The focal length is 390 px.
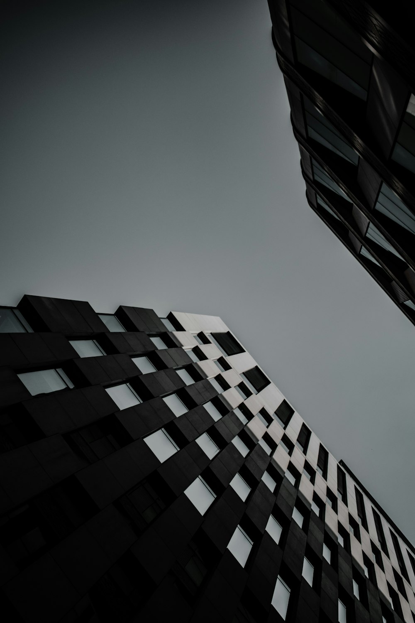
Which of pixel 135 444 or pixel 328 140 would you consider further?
pixel 328 140

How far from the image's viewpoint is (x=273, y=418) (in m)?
37.1

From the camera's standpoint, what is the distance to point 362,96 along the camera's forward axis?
16.0 metres

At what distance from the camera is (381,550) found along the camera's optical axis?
125 ft

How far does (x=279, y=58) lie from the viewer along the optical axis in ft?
70.6

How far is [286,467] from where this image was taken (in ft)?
99.5

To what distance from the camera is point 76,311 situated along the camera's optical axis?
20984mm

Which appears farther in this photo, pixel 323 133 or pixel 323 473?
pixel 323 473

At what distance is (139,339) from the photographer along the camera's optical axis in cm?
2450

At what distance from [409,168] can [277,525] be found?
20.3 meters

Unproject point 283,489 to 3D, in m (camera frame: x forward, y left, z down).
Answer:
(26.98, -5.22, 12.20)

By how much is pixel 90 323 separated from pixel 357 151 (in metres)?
15.8

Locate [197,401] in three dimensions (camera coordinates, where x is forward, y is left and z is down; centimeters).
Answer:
(2517, 62, 578)

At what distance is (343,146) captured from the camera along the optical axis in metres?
20.7

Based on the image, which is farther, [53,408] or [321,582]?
[321,582]

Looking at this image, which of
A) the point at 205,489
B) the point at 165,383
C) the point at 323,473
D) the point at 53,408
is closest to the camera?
the point at 53,408

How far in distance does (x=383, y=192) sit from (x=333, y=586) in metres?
22.3

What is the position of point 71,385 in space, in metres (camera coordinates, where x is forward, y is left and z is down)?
(17.14, 5.92, 3.21)

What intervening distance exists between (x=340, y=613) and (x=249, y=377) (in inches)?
827

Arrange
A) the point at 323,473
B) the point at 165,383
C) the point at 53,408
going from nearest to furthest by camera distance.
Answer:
the point at 53,408 → the point at 165,383 → the point at 323,473

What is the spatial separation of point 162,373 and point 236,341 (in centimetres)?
2186

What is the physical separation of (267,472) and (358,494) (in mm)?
25179

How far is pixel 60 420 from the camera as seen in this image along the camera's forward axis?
48.4ft
